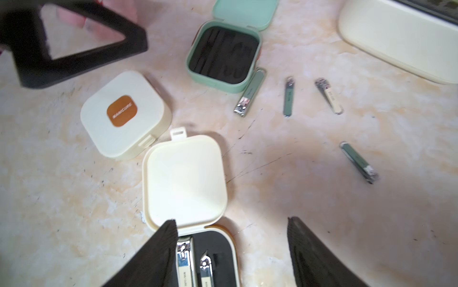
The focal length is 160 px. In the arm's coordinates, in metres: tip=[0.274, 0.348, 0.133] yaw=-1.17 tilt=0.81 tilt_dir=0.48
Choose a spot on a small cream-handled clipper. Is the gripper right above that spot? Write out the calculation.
Small cream-handled clipper: at (185, 261)
Going straight down, the gripper lands at: (237, 217)
Error right in the image ≈ -0.061 m
Error up in the image ≈ -0.045 m
Image right, in the arm's axes = (cos(yaw), sin(yaw)) = (cos(-1.17), sin(-1.17)) = (0.390, -0.921)
Image up, in the arm's axes = (-sin(yaw), cos(yaw)) = (0.921, 0.390)
Move = error right × image right + error up × image up = -0.061 × (0.390, -0.921) + (-0.045) × (0.921, 0.390) = (-0.065, 0.039) m
Target = tip + move = (0.274, 0.348) + (-0.065, 0.039) = (0.209, 0.387) m
Length of the move = √((-0.065)² + 0.039²) = 0.076 m
Lined up (within 0.02 m)? 0.076 ≥ 0.02, so no
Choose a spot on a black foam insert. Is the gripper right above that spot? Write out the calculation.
Black foam insert: at (223, 56)
Going straight down, the gripper lands at: (237, 217)
Error right in the image ≈ -0.021 m
Error up in the image ≈ 0.234 m
Image right, in the arm's axes = (cos(yaw), sin(yaw)) = (cos(-1.17), sin(-1.17)) = (0.390, -0.921)
Image up, in the arm's axes = (-sin(yaw), cos(yaw)) = (0.921, 0.390)
Move = error right × image right + error up × image up = -0.021 × (0.390, -0.921) + 0.234 × (0.921, 0.390) = (0.207, 0.111) m
Target = tip + move = (0.274, 0.348) + (0.207, 0.111) = (0.481, 0.459) m
Length of the move = √(0.207² + 0.111²) = 0.235 m
Lined up (within 0.02 m)? 0.235 ≥ 0.02, so no
